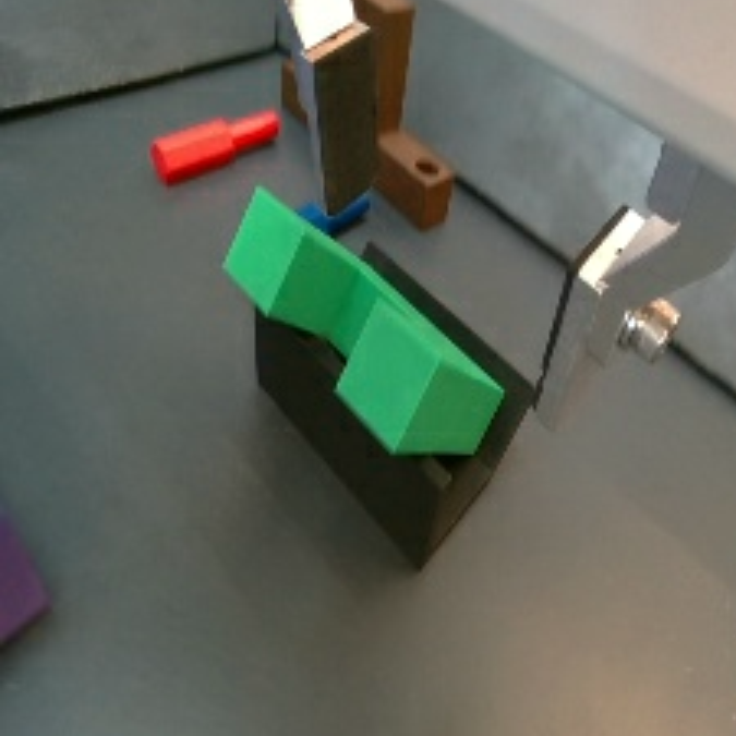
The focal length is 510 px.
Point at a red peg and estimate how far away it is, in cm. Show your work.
Position in the image: (201, 148)
Edges: (154, 164), (281, 122)
Size in pixels = √((281 − 154)² + (164 − 122)²) = 134 px
Physical size ≈ 10.3 cm
Distance from the camera = focal length × physical size / size in pixels = 510 × 10.3 / 134 = 39.2 cm
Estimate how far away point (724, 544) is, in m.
0.275
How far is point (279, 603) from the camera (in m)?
0.216
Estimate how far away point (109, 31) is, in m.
0.415
